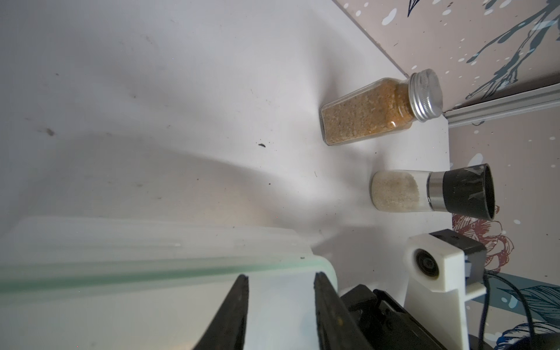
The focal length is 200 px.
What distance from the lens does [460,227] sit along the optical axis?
1.983ft

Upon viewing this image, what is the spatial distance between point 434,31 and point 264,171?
0.469m

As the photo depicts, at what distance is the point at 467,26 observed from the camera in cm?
38.8

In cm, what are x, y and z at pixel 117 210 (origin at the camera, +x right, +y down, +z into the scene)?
(-10.5, 2.4, 12.9)

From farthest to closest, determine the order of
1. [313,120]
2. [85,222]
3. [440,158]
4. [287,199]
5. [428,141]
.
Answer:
[440,158] > [428,141] > [313,120] > [287,199] > [85,222]

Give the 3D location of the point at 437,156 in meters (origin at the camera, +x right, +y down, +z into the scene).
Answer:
(0.426, -0.037, 0.525)

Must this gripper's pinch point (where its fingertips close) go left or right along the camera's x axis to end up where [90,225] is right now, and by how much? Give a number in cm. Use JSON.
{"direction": "left", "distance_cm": 11.6}

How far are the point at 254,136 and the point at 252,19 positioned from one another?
11.5 centimetres

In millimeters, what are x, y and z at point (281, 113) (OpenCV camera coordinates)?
(3, -59, 216)

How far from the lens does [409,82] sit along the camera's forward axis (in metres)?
0.179

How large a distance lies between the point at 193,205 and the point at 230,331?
0.355 ft

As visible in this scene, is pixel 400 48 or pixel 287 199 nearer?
pixel 287 199

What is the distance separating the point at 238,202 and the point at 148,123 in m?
0.090

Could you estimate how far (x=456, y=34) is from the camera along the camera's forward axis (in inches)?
15.91

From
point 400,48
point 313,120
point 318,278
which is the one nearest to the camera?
point 318,278

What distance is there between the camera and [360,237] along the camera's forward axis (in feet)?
0.949

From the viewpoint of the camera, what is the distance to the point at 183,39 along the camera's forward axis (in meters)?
0.161

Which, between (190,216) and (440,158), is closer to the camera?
(190,216)

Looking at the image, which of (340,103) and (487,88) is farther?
(487,88)

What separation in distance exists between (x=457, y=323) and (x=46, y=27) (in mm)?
300

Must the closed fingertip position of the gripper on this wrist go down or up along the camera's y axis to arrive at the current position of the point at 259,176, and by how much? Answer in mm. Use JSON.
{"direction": "up", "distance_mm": 45}

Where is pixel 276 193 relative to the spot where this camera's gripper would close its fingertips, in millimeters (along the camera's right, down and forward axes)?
(-2, -28, 109)

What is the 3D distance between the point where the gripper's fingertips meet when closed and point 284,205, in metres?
0.116

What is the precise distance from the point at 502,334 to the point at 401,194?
59.9cm

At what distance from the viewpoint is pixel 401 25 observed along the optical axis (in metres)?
0.384

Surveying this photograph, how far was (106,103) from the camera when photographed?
129mm

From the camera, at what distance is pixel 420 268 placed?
0.495 feet
